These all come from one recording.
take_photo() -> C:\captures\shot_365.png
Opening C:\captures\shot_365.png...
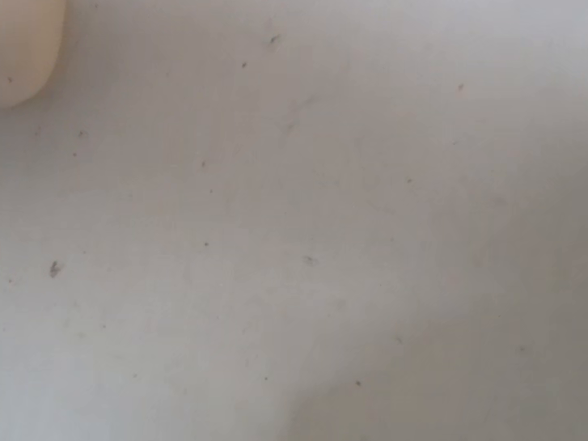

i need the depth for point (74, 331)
~127 mm.
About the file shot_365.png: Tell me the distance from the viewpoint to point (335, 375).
~130 mm.
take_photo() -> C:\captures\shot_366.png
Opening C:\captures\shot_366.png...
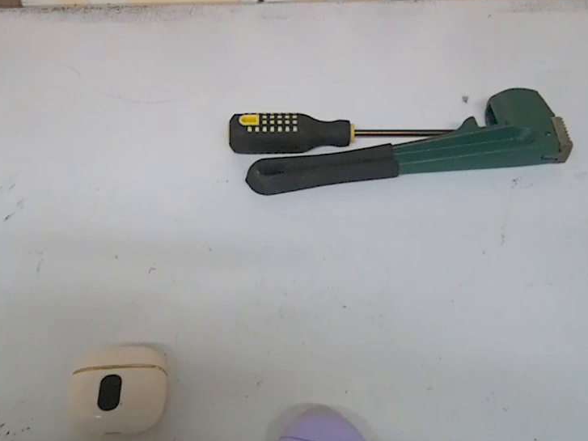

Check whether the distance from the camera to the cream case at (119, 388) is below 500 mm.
Yes.
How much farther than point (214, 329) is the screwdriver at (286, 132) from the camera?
~70 mm.
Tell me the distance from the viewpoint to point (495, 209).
~381 mm.
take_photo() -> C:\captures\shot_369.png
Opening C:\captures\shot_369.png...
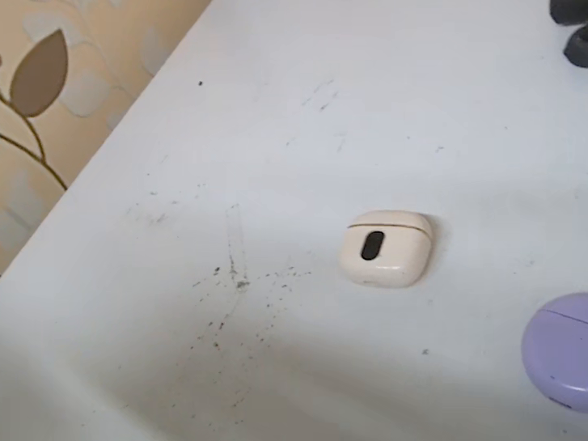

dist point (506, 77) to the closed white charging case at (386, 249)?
~157 mm.
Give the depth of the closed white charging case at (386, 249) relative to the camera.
~314 mm.
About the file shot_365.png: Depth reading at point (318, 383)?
~129 mm.
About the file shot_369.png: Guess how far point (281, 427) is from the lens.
~303 mm.
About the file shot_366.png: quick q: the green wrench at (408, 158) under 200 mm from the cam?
No.
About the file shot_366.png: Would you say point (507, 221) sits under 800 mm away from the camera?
Yes.
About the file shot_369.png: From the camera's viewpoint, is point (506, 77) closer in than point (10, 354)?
Yes.
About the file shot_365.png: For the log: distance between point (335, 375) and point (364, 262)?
~26 mm.
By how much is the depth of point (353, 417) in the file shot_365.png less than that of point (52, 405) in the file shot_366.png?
174 mm.
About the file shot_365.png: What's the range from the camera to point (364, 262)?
~135 mm.
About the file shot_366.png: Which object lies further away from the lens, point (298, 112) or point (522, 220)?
Point (298, 112).
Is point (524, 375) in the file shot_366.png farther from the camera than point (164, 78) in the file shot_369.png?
No.
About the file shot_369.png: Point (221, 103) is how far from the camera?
~564 mm.
